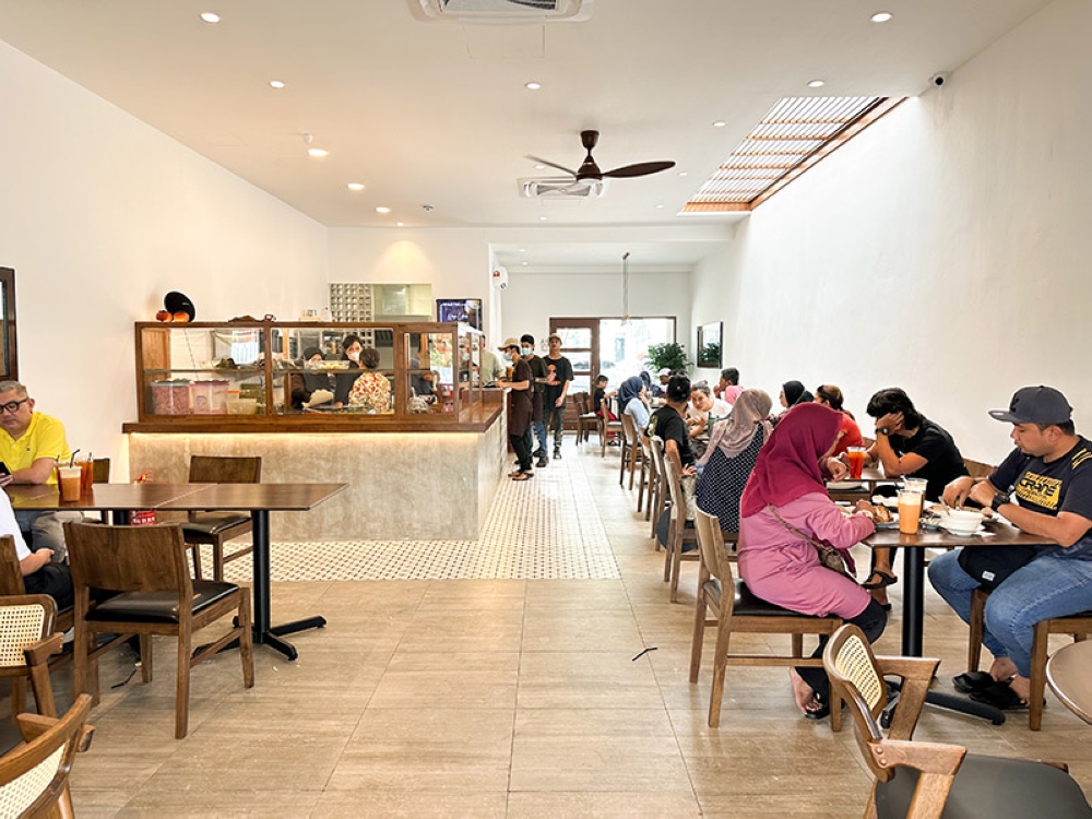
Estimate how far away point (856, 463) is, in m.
3.914
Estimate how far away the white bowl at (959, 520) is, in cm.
270.7
